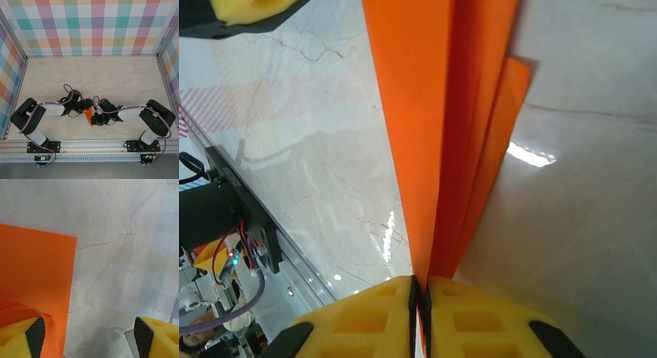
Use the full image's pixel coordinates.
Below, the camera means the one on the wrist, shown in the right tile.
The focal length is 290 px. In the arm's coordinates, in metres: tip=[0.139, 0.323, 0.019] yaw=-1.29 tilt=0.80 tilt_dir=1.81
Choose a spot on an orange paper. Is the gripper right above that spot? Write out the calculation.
Orange paper: pixel (429, 112)
Spot straight below the gripper: (445, 271)
Offset right in the image ≈ -0.003 m
Offset up in the image ≈ 0.054 m
Image right, in the arm's axes = (cos(yaw), sin(yaw)) = (cos(-1.29), sin(-1.29)) = (0.277, -0.961)
Image up, in the arm's axes = (-sin(yaw), cos(yaw)) = (0.961, 0.277)
Move = offset right · image right + offset up · image up = -0.003 · (0.277, -0.961) + 0.054 · (0.961, 0.277) = (0.051, 0.018) m
Goal = tip + move = (0.139, 0.323) + (0.051, 0.018) = (0.190, 0.341) m
Distance to move = √(0.051² + 0.018²) = 0.054 m
Lined up (within 0.02 m)? 0.054 ≥ 0.02, so no
